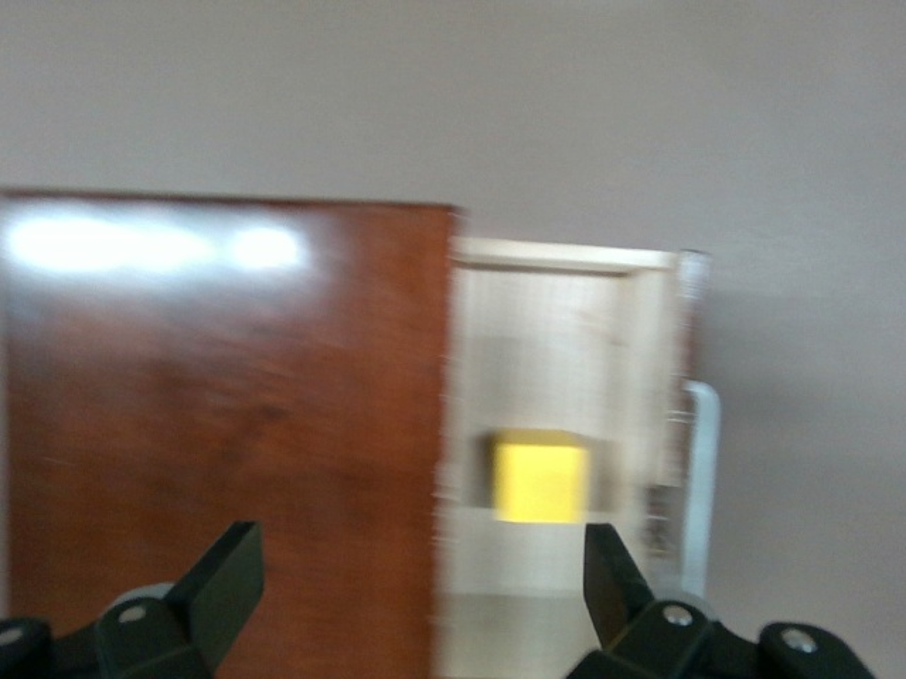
**Question:** Say whether the arm needs to shift left or right to align with the block.
**Answer:** Right, as far as I can tell.

**Question:** How far does the TCP still need to travel forward to reach the level of the block?
**Answer:** 188 mm more.

